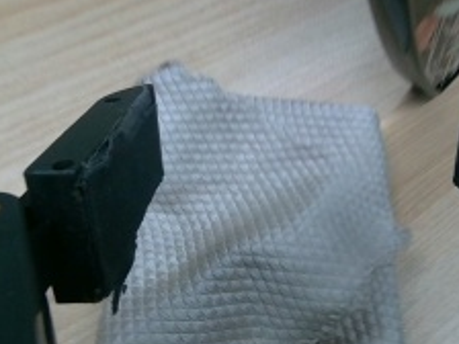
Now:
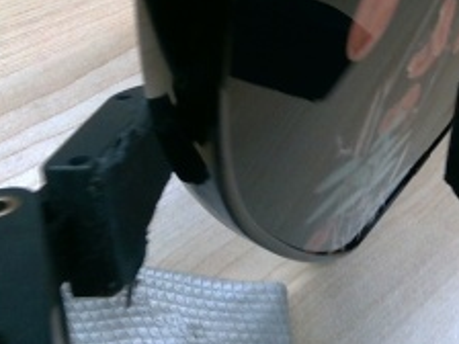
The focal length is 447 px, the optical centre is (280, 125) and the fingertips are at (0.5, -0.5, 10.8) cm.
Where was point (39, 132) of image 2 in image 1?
out of view
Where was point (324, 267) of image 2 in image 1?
[420, 106]
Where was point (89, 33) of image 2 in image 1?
out of view
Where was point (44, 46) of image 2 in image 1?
out of view
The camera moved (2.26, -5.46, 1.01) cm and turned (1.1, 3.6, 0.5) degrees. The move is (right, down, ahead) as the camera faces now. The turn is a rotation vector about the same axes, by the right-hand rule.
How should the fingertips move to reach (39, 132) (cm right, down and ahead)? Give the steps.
Same point in image 1: out of view, so can't triangulate
Estimated depth ≈ 18.0 cm
Right of the camera = (x - centre x) · depth / focal length = (39 - 280) · 18.0 / 447 = -9.7 cm
Down from the camera = (y - centre y) · depth / focal length = (132 - 125) · 18.0 / 447 = 0.3 cm
From the fingertips = (right, down, depth) - fingertips = (-9.7, 0.3, 18.0) - (0.5, -0.5, 10.8) = (-10.2, 0.8, 7.2) cm
Between the fingers? no
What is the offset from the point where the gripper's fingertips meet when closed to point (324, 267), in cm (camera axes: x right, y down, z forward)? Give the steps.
Same point in image 1: (420, 106)
Lens distortion: small
Without the rotation = (420, 106) rotated by (-1.1, -3.6, -0.5) degrees = (390, 114)
Parallax in y = 114 - 267 = -153 px
Pixels from centre = 114 - 125 = -11 px
Depth = (focal length · move down - pixels from centre · move ahead) / parallax = (447 · (-5.46) - (-11) · 1.01) / (-153) = (-2440.62 - (-11.11)) / (-153) = -2429.51 / (-153) = 15.9 cm
Right of the camera = (x - centre x) · depth / focal length = (324 - 280) · 15.9 / 447 = 1.6 cm
Down from the camera = (y - centre y) · depth / focal length = (267 - 125) · 15.9 / 447 = 5.1 cm
From the fingertips = (right, down, depth) - fingertips = (1.6, 5.1, 15.9) - (0.5, -0.5, 10.8) = (1.1, 5.6, 5.1) cm
Between the fingers? no
